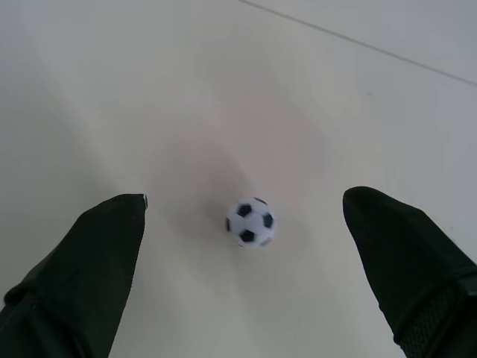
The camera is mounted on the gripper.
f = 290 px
Am I right that the soccer ball is wider than 1cm?
yep

